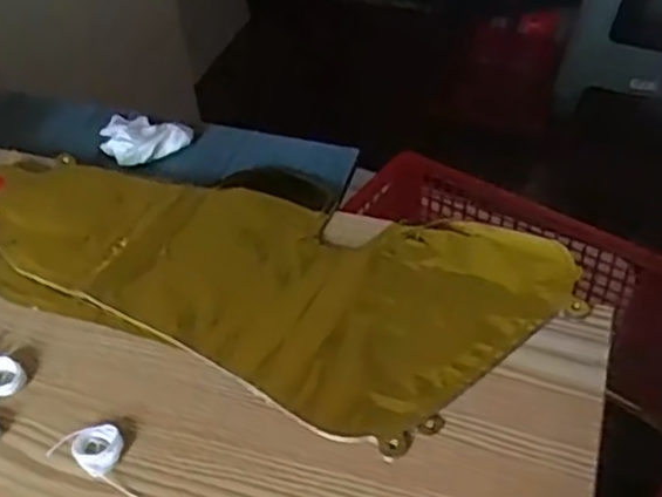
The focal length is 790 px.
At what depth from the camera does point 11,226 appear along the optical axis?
0.60 metres

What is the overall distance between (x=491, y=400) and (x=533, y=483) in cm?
5.6

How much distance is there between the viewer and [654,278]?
95.3cm

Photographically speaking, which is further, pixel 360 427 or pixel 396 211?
pixel 396 211

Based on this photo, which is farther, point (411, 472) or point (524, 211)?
point (524, 211)

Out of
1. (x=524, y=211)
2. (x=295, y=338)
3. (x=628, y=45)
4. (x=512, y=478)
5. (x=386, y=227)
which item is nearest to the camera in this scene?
(x=512, y=478)

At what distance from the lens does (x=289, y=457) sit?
1.504ft

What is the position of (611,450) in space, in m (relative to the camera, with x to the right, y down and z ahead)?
(0.259, 0.187, 0.742)

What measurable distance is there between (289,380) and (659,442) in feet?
1.47

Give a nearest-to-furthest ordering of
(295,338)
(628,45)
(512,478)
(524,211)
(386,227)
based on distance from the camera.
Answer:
(512,478) < (295,338) < (386,227) < (524,211) < (628,45)

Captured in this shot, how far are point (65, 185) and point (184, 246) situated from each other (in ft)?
0.45

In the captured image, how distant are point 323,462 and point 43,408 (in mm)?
182

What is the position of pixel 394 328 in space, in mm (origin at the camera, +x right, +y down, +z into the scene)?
(41, 52, 512)

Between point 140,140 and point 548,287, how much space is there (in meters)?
0.36

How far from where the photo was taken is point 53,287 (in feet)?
1.82

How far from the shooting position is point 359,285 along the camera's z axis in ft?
1.76

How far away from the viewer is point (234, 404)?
1.586 ft

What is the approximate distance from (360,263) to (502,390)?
0.434 ft

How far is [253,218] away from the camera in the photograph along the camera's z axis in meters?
0.59

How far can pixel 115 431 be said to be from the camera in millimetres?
469

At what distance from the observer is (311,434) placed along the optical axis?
467 millimetres

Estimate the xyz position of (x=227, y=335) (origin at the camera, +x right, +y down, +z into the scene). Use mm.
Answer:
(-67, 57, 509)

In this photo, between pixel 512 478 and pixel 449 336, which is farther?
pixel 449 336
